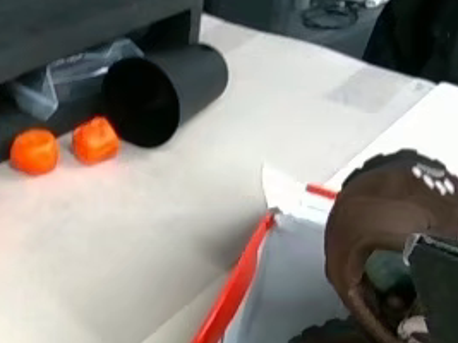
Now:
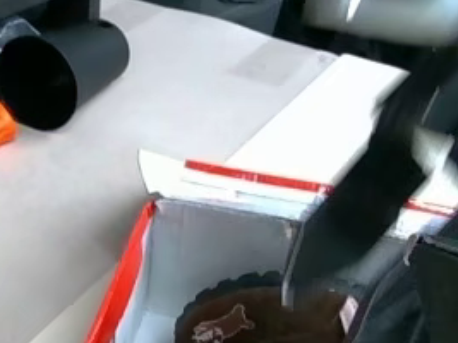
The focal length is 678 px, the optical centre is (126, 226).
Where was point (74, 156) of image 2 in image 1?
[175, 174]
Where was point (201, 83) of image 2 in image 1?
[298, 106]
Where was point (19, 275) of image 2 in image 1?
[125, 284]
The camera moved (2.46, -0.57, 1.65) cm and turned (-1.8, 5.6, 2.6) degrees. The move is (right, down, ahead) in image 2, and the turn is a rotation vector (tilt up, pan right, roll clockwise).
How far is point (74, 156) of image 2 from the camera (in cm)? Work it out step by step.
Match in image 1: (175, 174)
Lens distortion: small
Corrected for the turn = (175, 174) rotated by (1.8, -5.6, -2.6) degrees = (106, 152)
Shift in x = 106 - 74 = 32 px
Pixels from centre = 106 - 126 = -20 px
Depth = (focal length * move right - pixels from centre * move ahead) / shift = (678 * 2.46 - (-20) * 1.65) / 32 = (1667.88 - (-33)) / 32 = 1700.88 / 32 = 53.2 cm
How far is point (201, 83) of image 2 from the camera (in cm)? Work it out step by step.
Match in image 1: (298, 106)
Lens distortion: small
Corrected for the turn = (298, 106) rotated by (1.8, -5.6, -2.6) degrees = (224, 80)
Shift in x = 224 - 201 = 23 px
Pixels from centre = 224 - 126 = 98 px
Depth = (focal length * move right - pixels from centre * move ahead) / shift = (678 * 2.46 - 98 * 1.65) / 23 = (1667.88 - 161.7) / 23 = 1506.18 / 23 = 65.5 cm
